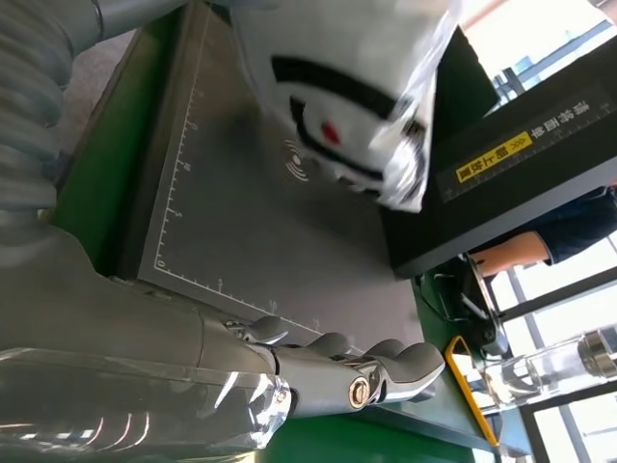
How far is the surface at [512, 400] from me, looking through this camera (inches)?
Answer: The surface at [512, 400] sits about 25.5in away.
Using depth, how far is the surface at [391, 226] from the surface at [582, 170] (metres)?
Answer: Estimated: 0.234m.
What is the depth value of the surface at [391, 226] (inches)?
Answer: Roughly 22.1in.
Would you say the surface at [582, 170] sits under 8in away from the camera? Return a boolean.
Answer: false
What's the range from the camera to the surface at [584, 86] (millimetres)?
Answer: Maybe 446mm.
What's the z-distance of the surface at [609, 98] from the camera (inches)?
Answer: Approximately 16.5in.
